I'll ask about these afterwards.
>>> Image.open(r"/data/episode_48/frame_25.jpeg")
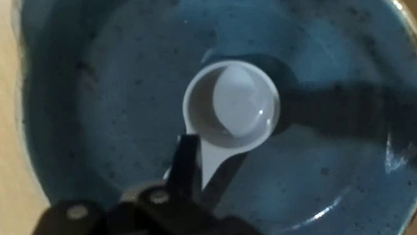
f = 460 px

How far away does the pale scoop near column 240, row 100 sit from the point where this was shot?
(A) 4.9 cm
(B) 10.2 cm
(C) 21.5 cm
(C) 21.5 cm
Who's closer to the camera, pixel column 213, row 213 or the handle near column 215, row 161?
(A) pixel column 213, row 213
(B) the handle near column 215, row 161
(B) the handle near column 215, row 161
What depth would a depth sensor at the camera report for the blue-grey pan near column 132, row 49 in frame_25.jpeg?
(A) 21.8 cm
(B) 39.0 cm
(A) 21.8 cm
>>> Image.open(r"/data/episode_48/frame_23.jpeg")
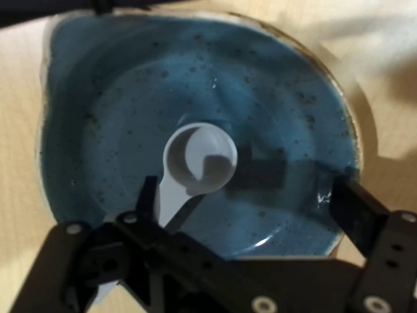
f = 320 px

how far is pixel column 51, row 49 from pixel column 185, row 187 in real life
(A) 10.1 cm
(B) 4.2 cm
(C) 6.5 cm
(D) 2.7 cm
(A) 10.1 cm
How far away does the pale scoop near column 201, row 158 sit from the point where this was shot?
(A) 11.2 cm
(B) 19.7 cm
(B) 19.7 cm
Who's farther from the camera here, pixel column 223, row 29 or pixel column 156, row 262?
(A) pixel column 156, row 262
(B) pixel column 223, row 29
(B) pixel column 223, row 29
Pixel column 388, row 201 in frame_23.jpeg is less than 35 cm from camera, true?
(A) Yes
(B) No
(A) Yes
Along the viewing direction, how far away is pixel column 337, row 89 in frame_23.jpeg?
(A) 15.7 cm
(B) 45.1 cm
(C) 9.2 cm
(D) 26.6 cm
(A) 15.7 cm
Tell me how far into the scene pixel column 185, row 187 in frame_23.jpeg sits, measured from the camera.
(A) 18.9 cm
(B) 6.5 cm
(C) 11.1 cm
(A) 18.9 cm
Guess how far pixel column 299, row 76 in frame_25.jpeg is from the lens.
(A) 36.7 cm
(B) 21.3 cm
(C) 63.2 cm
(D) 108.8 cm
(B) 21.3 cm
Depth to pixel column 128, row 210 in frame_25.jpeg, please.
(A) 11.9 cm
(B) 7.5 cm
(A) 11.9 cm
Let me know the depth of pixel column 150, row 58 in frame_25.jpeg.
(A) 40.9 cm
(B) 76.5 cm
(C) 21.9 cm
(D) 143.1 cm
(C) 21.9 cm
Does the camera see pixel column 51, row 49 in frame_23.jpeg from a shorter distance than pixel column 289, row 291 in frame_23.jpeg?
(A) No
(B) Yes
(A) No
